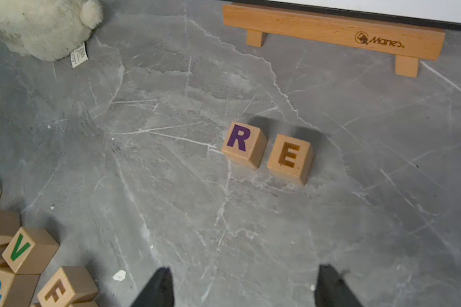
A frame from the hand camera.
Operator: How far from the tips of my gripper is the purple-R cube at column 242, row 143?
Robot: 16.8cm
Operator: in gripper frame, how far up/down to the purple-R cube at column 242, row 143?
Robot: 5.0cm down
